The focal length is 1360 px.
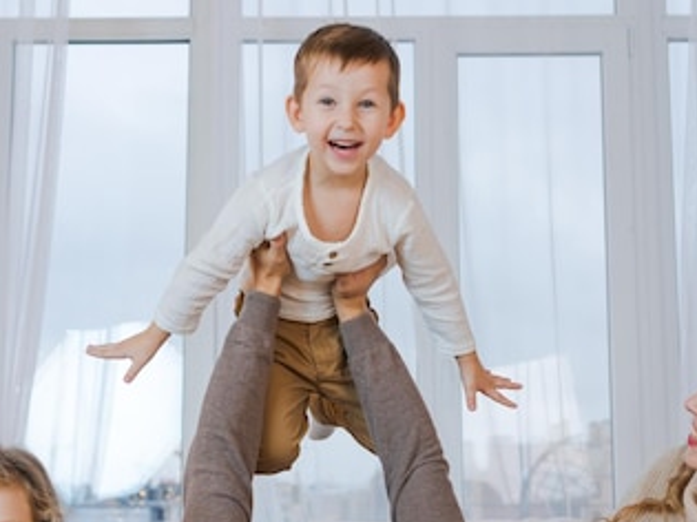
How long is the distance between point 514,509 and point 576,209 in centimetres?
80

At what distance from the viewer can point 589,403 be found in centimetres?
348

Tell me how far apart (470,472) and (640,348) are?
537mm

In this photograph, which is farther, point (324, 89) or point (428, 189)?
point (428, 189)

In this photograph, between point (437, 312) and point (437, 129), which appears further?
point (437, 129)

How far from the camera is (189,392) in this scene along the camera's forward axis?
3.49 metres

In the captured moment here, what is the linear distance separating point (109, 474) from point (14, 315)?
0.48m

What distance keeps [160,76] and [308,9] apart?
482mm

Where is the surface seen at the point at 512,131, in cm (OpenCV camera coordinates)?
(43, -34, 357)

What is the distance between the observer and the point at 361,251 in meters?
1.94

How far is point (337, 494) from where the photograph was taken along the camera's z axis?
3.37 metres

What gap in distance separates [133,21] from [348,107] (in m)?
2.02

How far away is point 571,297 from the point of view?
11.6ft

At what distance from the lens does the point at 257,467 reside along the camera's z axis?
6.72ft

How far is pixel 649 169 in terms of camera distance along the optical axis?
356 centimetres

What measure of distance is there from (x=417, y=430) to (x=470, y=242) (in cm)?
167

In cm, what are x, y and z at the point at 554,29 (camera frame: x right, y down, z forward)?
(55, -61, 363)

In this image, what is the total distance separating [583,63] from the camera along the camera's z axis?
143 inches

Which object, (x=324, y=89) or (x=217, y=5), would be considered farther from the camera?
(x=217, y=5)

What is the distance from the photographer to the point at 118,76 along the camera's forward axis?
375 centimetres

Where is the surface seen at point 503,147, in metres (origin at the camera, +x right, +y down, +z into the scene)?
(0.40, -0.30, 3.56)
